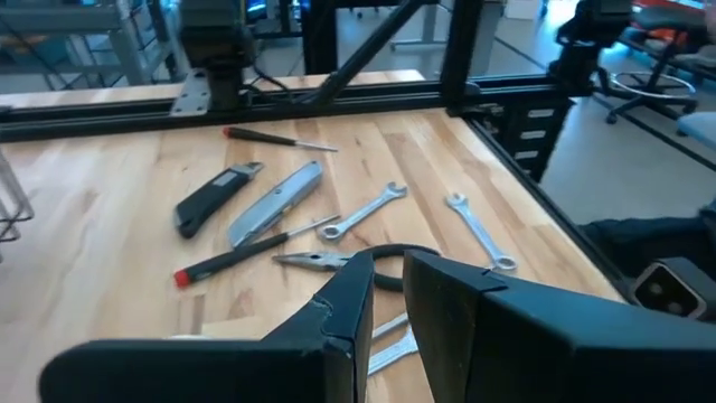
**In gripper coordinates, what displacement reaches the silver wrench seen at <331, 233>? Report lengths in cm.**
Left 4.2 cm, down 10.2 cm and forward 25.0 cm.

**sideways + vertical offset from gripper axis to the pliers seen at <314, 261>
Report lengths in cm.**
Left 5.4 cm and down 10.9 cm.

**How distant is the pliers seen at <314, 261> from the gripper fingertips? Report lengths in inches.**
9.3 in.

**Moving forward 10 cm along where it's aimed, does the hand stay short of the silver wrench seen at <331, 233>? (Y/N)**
Y.

